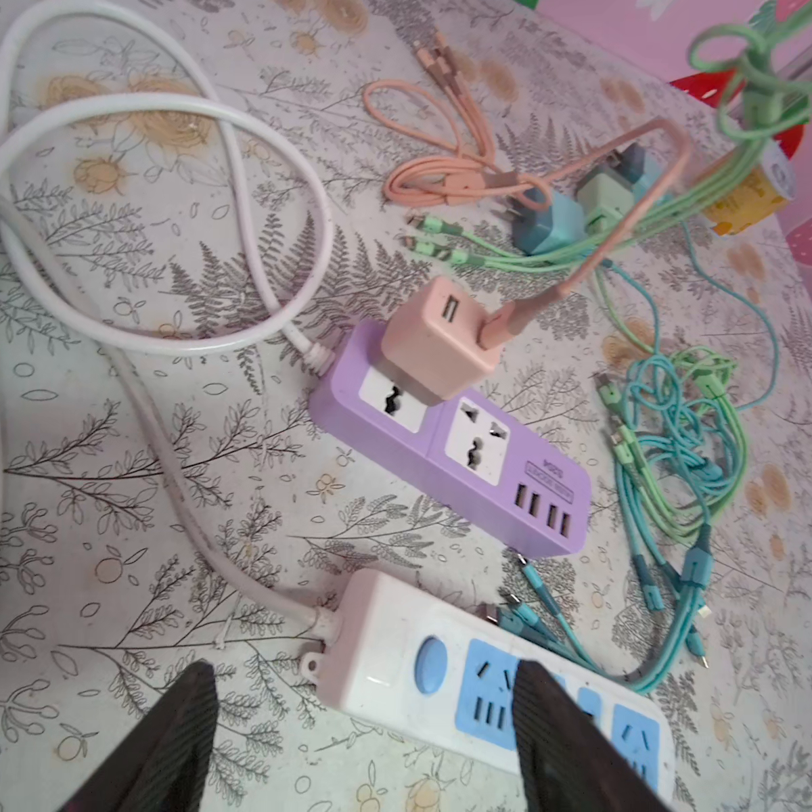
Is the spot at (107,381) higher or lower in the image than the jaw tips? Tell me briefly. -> The spot at (107,381) is higher in the image.
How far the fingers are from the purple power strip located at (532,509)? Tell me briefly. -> Around 16.9 centimetres to the purple power strip.
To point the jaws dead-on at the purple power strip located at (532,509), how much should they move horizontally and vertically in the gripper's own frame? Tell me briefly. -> Move 8.9 centimetres to the right and 5.6 centimetres down.
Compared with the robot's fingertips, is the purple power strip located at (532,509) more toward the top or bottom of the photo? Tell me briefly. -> The purple power strip located at (532,509) is closer to the top edge than the robot's fingertips.
